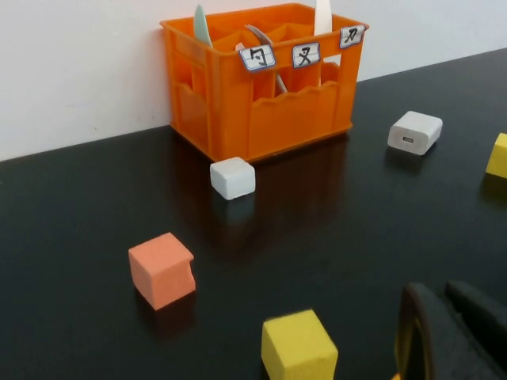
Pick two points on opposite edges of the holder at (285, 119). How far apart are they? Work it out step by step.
Real size ~ 23.4 cm
Edges: (169, 95), (358, 71)
Size in pixels = sqrt((358 - 169)**2 + (95 - 71)**2) = 191 px
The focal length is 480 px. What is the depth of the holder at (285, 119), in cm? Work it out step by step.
Distance from the camera = focal length * real size / size in pixels = 480 * 23.4 / 191 = 58.8 cm
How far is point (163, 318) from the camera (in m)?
0.361
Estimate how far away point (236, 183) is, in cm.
49.3
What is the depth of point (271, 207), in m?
0.483
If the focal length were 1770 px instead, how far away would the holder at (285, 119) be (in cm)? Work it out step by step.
Distance from the camera = focal length * real size / size in pixels = 1770 * 23.4 / 191 = 216.8 cm
